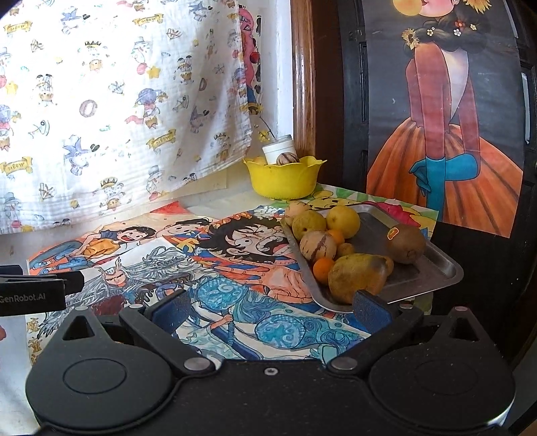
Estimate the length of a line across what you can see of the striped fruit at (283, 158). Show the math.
Real size ≈ 4.8 cm
Opposite edges: (276, 160), (296, 156)
Size in the image = √((296 - 276)² + (160 - 156)²) = 20 px
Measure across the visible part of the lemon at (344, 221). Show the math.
Real size ≈ 5.6 cm
Opposite edges: (328, 211), (358, 230)
Size in the image = √((358 - 328)² + (230 - 211)²) = 36 px
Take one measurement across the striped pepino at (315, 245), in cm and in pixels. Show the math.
Real size ≈ 4.8 cm
Opposite edges: (300, 249), (335, 242)
Size in the image = √((335 - 300)² + (249 - 242)²) = 36 px
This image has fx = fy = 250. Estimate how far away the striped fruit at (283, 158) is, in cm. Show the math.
Distance from the camera = focal length × real size / size in the image = 250 × 4.8 / 20 = 60.0 cm
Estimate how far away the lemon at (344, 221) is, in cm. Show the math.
Distance from the camera = focal length × real size / size in the image = 250 × 5.6 / 36 = 38.9 cm
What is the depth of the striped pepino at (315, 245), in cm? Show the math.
Distance from the camera = focal length × real size / size in the image = 250 × 4.8 / 36 = 33.3 cm
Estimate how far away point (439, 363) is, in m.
0.048
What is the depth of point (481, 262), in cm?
68.0
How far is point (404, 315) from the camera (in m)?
0.078
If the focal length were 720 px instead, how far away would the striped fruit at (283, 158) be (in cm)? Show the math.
Distance from the camera = focal length × real size / size in the image = 720 × 4.8 / 20 = 172.8 cm
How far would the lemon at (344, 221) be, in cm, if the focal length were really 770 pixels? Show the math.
Distance from the camera = focal length × real size / size in the image = 770 × 5.6 / 36 = 119.8 cm
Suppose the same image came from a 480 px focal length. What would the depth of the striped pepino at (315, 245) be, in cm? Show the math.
Distance from the camera = focal length × real size / size in the image = 480 × 4.8 / 36 = 64.0 cm
